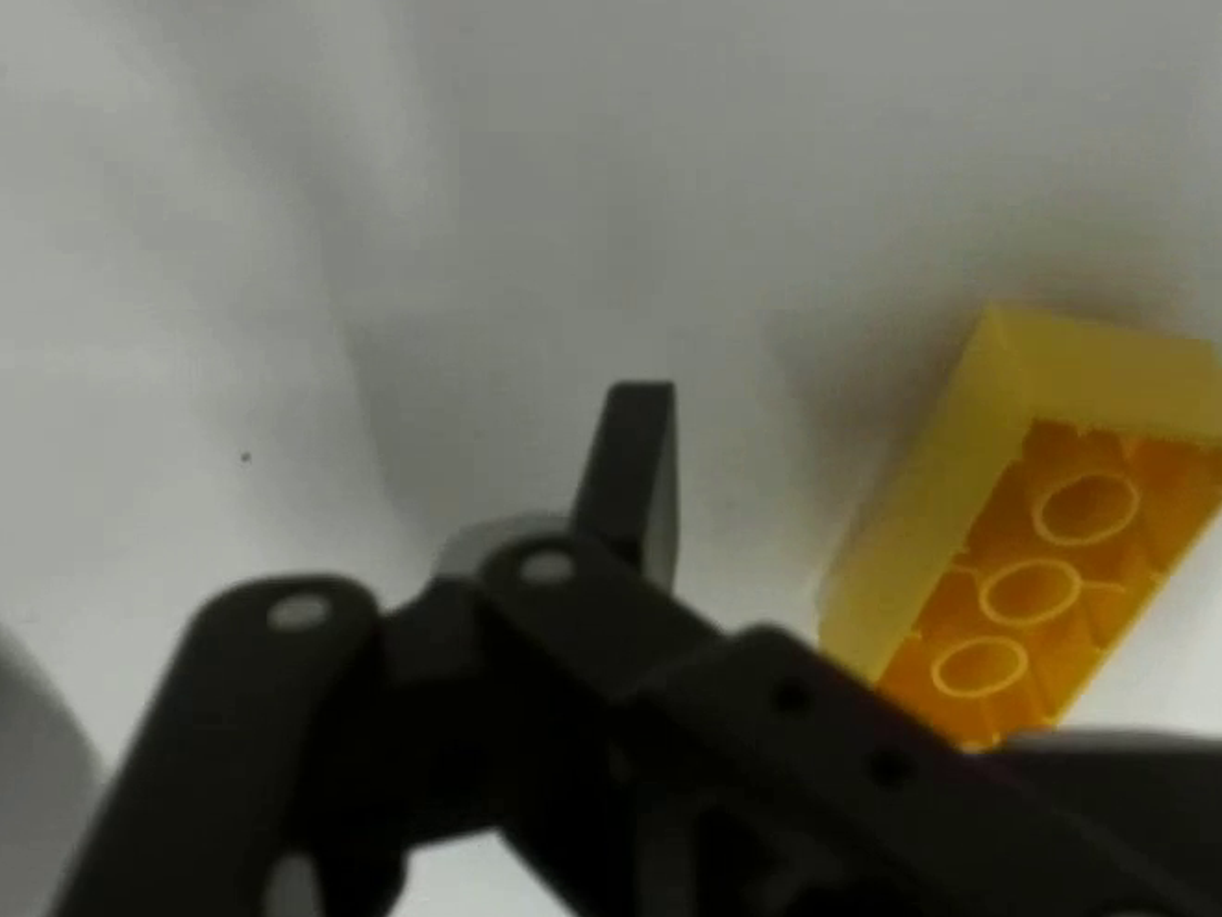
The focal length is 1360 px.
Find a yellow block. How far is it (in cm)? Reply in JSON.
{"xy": [1034, 540], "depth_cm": 16.7}
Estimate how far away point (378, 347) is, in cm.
15.8
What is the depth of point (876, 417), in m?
0.177
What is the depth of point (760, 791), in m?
0.083
